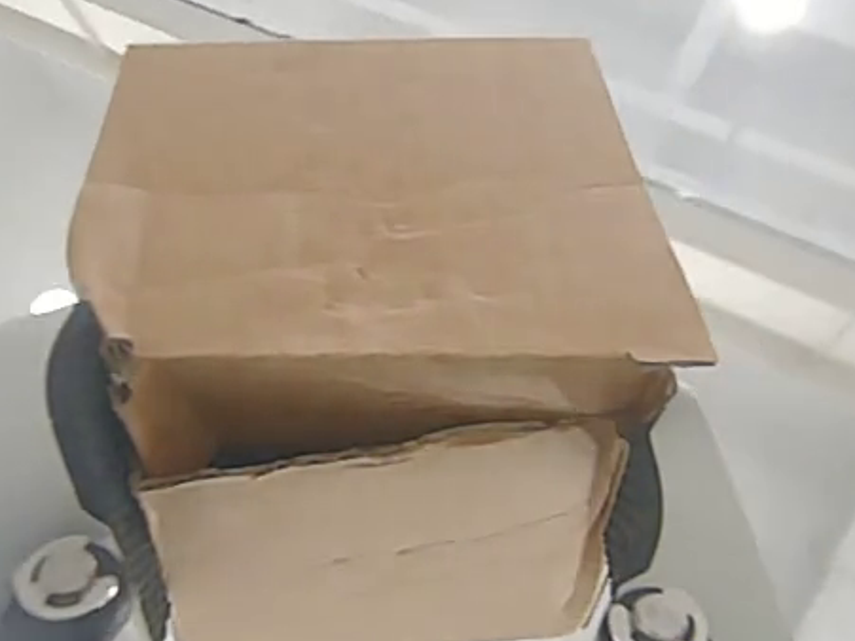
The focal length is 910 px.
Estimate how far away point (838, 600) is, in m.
5.686
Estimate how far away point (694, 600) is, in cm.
9.3
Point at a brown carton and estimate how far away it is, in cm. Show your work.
Location: (389, 294)
Endpoints: (113, 357), (699, 320)
Apparent size = √((699 - 113)² + (357 - 320)²) = 587 px
Actual size ≈ 7.2 cm
Distance from the camera = focal length × actual size / apparent size = 910 × 7.2 / 587 = 11.2 cm
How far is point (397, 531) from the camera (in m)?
0.128
